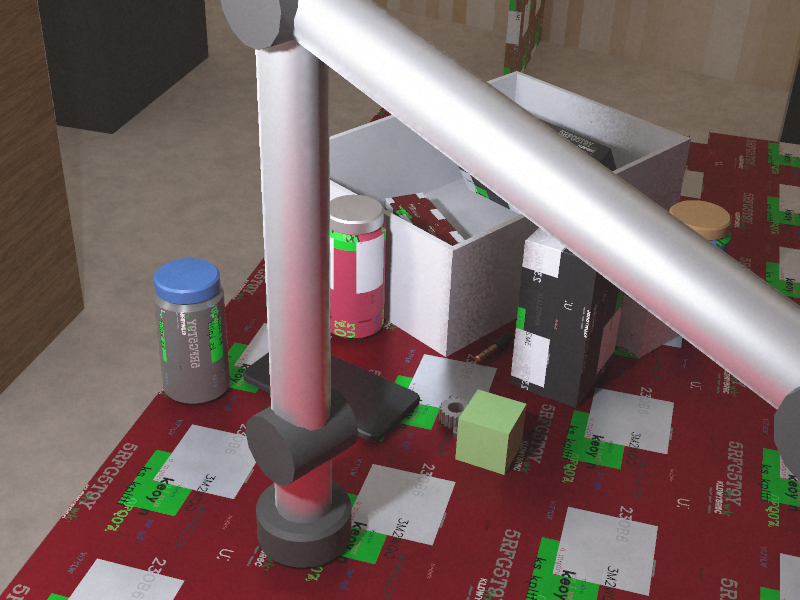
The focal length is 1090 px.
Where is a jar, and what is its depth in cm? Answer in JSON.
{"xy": [357, 266], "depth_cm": 103.3}
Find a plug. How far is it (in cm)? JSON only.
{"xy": [495, 346], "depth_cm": 107.0}
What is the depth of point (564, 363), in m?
0.987
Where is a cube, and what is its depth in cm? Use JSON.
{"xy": [490, 431], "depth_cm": 90.9}
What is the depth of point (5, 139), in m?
2.125
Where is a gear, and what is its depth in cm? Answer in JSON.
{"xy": [451, 411], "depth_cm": 99.1}
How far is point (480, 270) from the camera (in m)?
1.045
